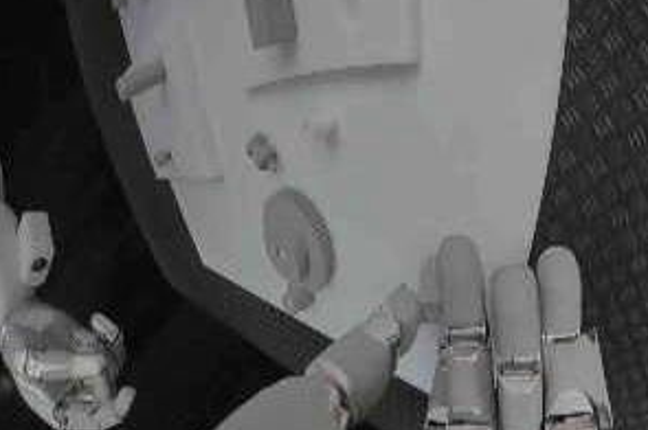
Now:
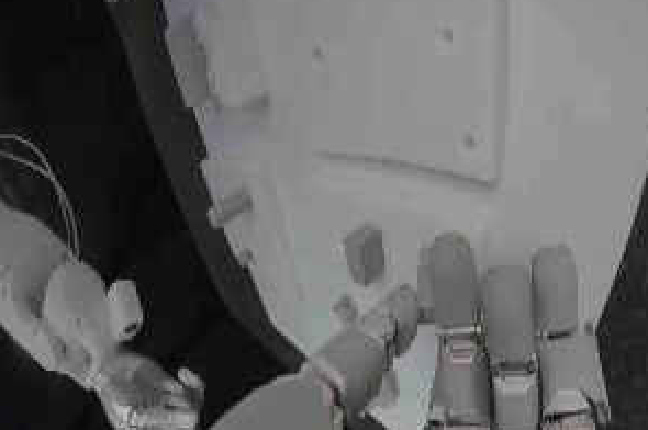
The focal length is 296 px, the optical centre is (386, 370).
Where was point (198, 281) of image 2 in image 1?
[143, 273]
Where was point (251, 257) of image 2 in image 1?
[170, 162]
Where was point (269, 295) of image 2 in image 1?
[194, 216]
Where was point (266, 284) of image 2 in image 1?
[190, 199]
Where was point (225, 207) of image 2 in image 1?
[135, 78]
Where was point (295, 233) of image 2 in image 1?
[209, 90]
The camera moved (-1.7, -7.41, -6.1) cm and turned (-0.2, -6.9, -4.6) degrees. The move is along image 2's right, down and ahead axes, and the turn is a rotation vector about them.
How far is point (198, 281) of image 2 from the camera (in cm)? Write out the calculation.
In image 1: (143, 273)
Lens distortion: too large to triangulate
Estimated depth: about 97.6 cm
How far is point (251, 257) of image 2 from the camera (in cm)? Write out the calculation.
In image 1: (170, 162)
Lens distortion: too large to triangulate
Estimated depth: about 27.4 cm
